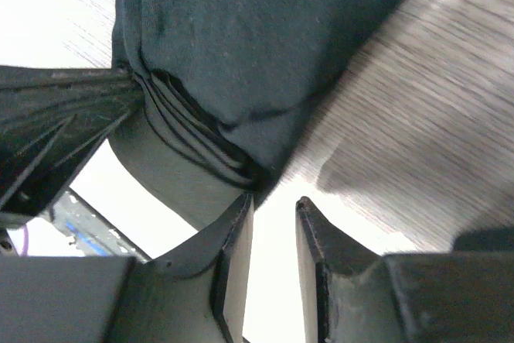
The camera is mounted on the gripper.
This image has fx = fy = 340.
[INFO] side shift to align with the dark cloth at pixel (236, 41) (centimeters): left 1.2
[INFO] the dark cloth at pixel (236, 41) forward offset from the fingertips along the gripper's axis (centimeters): 2.6
